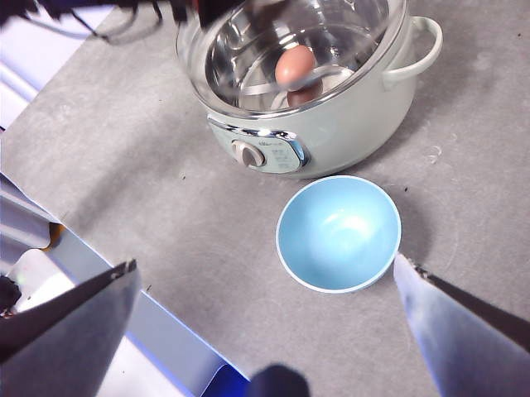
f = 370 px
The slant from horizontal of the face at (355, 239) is 6 degrees.
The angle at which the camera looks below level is 55 degrees.
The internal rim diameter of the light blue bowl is 4.4 inches.
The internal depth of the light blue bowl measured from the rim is 1.8 inches.
